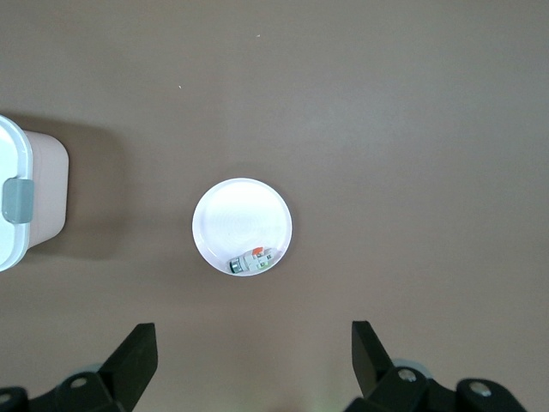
distance camera to the spot at pixel (458,153):
607 mm
distance camera to the spot at pixel (489,204):
619 mm
distance camera to the spot at pixel (270,281):
646 mm
distance camera to the spot at pixel (12,256):
491 mm
distance camera to the spot at pixel (398,399):
93 mm
distance camera to the spot at pixel (463,295):
644 mm
the spot at pixel (39,131) depth estimate:
613 mm
